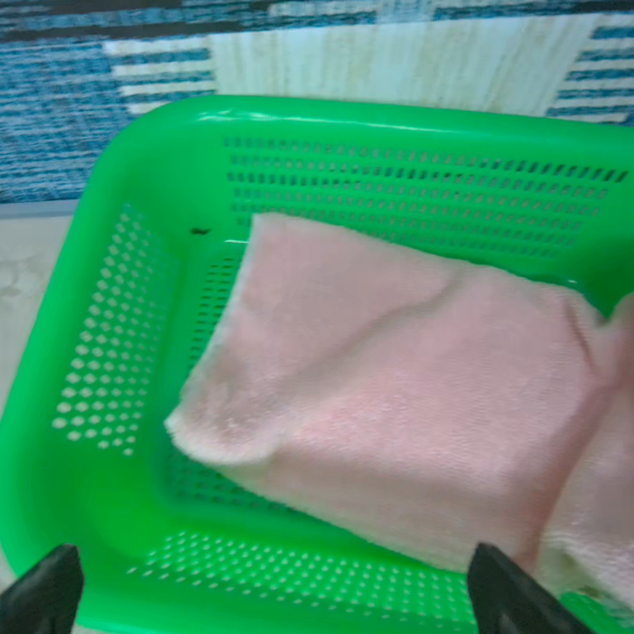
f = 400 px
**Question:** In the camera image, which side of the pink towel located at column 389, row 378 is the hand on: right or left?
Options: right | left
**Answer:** left

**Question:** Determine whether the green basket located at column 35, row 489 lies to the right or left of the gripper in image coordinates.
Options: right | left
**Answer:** left

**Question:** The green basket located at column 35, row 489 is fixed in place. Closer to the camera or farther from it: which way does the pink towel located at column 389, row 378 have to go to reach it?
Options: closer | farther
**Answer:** closer

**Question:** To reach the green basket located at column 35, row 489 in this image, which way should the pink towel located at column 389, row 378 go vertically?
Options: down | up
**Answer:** down

